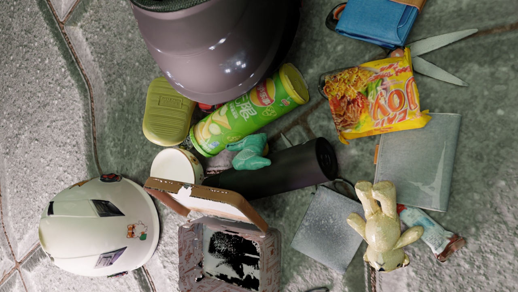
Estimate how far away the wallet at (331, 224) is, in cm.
57.7
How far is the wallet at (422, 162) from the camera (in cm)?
51.5
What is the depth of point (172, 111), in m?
0.632
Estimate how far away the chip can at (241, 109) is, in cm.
63.3
